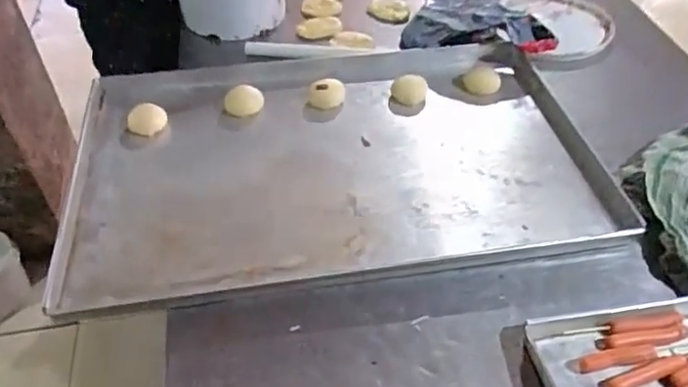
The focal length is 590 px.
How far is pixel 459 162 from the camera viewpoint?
83.7 cm

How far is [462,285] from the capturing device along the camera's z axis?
0.708m

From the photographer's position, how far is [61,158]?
178.9 centimetres

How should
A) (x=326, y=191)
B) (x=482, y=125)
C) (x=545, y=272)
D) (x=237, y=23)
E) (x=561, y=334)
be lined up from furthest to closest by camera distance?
(x=237, y=23)
(x=482, y=125)
(x=326, y=191)
(x=545, y=272)
(x=561, y=334)

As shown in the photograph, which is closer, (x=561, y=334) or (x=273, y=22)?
(x=561, y=334)

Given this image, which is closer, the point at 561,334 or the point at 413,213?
the point at 561,334

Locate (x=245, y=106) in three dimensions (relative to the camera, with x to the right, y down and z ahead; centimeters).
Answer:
(-15.8, -14.0, 94.7)

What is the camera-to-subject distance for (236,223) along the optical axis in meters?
0.763

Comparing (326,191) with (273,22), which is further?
(273,22)

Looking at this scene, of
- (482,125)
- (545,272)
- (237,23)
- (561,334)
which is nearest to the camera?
(561,334)

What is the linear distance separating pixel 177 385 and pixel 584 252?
50.8 cm

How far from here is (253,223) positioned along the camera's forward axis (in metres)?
0.763

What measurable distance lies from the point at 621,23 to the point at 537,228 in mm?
590

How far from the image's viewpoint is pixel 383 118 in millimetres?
925

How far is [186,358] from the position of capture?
0.618 meters

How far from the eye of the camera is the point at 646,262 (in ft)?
2.414

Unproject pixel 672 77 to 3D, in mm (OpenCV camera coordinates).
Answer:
(561, -197, 1005)

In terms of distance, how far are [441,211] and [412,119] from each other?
19.4cm

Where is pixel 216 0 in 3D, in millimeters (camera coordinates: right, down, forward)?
(-225, -340, 1038)

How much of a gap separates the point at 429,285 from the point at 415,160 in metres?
0.225

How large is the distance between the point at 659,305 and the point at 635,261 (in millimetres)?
82

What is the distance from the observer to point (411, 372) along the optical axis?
63.7 centimetres

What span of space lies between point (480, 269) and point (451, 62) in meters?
0.470
